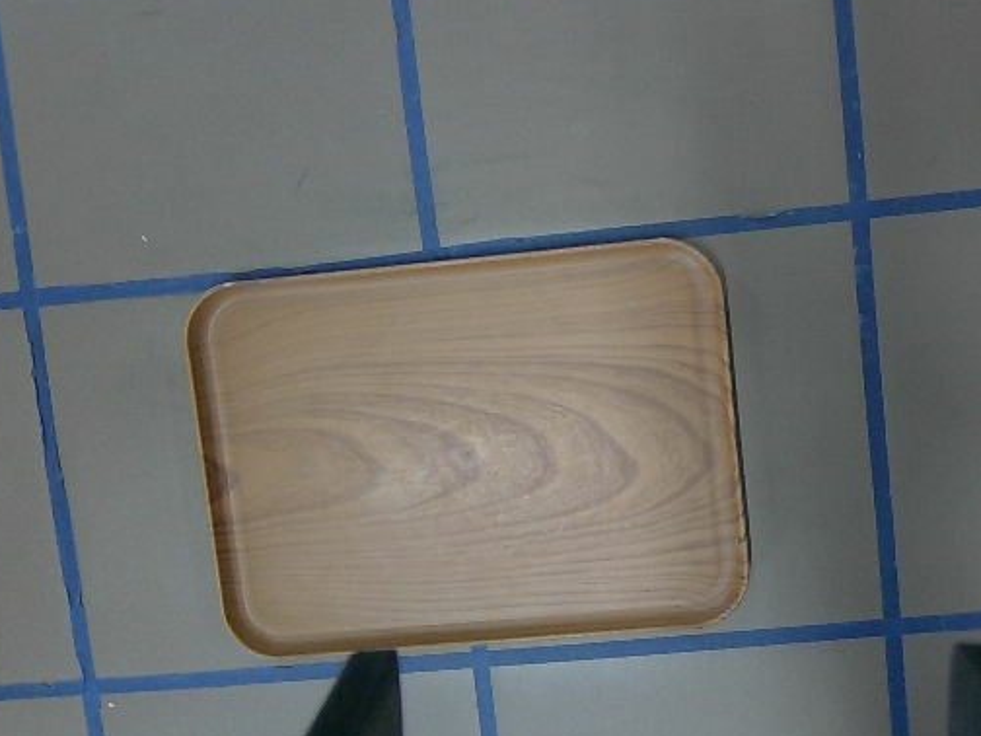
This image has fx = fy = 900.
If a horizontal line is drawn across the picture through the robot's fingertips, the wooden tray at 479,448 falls above it.
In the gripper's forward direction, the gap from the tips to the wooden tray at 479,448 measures 362 millimeters.
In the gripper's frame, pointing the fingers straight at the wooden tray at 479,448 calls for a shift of 85 millimeters to the left and 44 millimeters down.
